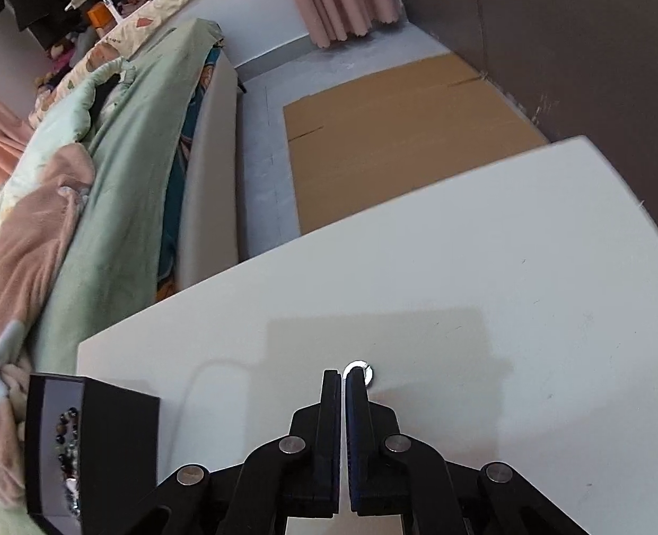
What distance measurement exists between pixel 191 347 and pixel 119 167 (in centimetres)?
39.8

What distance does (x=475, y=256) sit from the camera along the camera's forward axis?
14.9 centimetres

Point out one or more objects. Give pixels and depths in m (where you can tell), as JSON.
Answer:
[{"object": "small open silver ring", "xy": [369, 375]}, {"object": "white table", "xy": [493, 277], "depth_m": 0.141}]

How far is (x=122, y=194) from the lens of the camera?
0.393 m

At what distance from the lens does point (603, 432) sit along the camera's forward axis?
3.49 inches

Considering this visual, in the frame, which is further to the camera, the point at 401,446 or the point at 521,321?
the point at 521,321

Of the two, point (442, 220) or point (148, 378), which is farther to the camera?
point (148, 378)

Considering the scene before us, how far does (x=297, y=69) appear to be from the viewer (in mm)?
1277

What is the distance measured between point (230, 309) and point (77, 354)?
0.195 m

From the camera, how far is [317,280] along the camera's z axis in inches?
6.95

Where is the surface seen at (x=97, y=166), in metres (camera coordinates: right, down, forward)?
(-0.409, -0.189, 0.454)

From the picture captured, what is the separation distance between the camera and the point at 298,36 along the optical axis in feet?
4.170

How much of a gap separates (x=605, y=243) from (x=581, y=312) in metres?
0.043

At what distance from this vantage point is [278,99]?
118.5cm

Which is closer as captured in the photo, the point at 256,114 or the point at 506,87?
the point at 506,87

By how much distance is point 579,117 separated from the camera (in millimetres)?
498

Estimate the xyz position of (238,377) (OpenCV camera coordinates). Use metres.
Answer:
(-0.050, 0.059, 0.167)

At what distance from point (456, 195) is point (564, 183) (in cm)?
6.6
